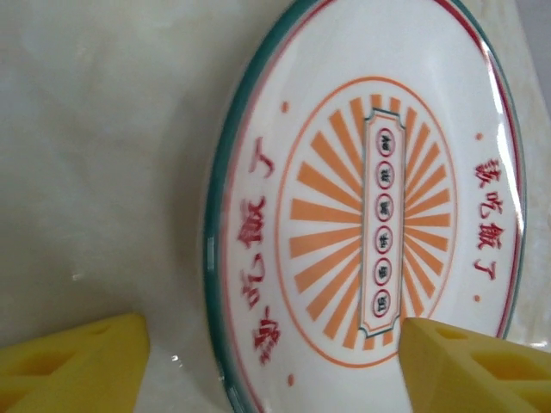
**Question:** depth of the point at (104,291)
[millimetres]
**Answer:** Its depth is about 89 mm.

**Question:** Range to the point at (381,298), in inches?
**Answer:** That's 5.9 in.

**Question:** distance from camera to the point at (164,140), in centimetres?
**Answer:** Looks like 9.7 cm.

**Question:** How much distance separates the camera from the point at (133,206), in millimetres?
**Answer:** It's 92 mm away.

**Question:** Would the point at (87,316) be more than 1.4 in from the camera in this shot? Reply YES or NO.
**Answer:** YES

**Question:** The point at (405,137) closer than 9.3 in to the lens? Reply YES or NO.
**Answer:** YES

